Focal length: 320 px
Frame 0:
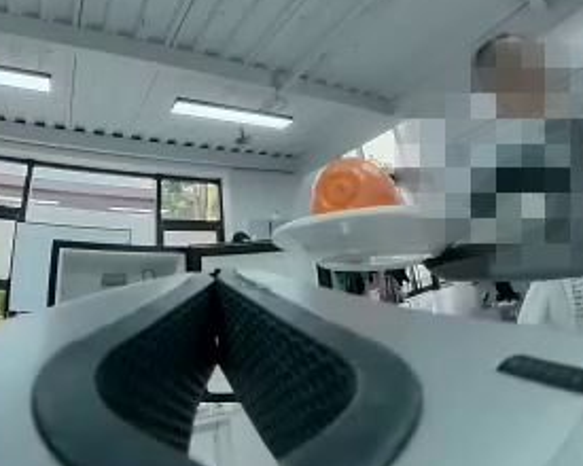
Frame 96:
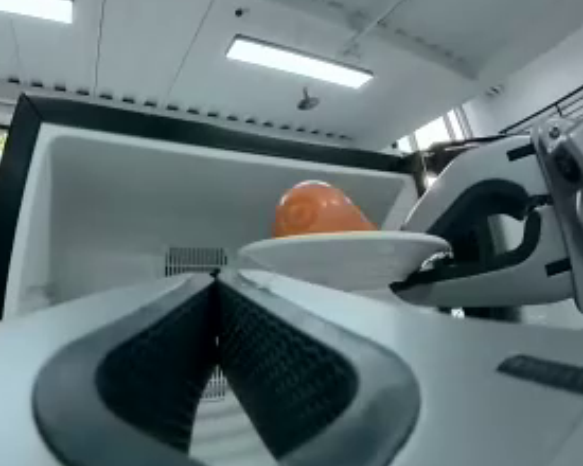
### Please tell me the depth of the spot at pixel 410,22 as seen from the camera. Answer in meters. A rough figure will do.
approximately 2.2 m

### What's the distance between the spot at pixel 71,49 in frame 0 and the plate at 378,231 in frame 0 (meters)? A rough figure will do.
approximately 2.4 m

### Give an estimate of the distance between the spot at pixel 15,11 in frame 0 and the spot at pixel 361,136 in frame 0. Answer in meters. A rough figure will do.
approximately 4.3 m

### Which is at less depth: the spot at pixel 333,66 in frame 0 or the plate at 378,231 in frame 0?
the plate at 378,231 in frame 0

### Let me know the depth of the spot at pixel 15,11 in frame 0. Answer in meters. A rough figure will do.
approximately 1.3 m

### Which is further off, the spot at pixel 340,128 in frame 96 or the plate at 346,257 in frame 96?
the spot at pixel 340,128 in frame 96

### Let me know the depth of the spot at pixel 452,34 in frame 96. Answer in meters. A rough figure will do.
approximately 2.4 m

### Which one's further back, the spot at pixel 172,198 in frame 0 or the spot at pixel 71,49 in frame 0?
the spot at pixel 172,198 in frame 0

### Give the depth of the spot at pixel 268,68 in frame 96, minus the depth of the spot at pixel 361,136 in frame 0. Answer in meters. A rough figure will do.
-2.0 m

